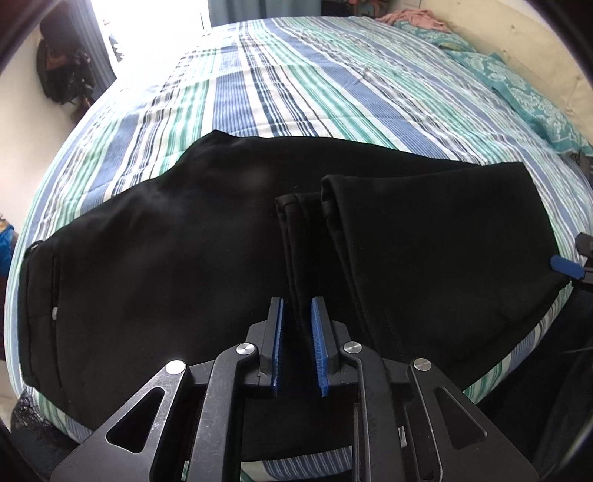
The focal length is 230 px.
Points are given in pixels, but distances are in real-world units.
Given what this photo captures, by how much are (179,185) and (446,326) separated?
21.7 centimetres

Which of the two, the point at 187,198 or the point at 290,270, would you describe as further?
the point at 187,198

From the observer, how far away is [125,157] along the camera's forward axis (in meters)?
0.249

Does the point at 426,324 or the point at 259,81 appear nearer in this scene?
the point at 426,324

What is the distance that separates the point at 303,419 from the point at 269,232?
112mm

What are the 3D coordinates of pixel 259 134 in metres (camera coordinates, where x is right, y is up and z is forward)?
(-0.037, 0.122, 0.227)

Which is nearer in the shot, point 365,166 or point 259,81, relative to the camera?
point 365,166

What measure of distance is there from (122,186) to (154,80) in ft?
1.501

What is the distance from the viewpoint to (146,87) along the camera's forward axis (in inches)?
15.20

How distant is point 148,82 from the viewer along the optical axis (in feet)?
1.340

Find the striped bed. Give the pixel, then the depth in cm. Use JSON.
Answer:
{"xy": [296, 92], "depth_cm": 28.6}

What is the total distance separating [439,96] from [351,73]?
0.206 m

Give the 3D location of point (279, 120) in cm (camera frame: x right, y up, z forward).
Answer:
(-1.6, 15.0, 24.2)

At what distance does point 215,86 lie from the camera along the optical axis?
1.063 ft

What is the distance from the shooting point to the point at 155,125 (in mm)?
274

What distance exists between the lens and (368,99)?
28.6 cm

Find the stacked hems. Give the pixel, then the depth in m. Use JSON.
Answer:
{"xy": [292, 237], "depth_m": 0.131}

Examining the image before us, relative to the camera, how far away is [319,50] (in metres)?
0.450

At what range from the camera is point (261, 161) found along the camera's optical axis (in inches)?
6.76

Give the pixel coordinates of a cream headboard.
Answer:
(519,33)
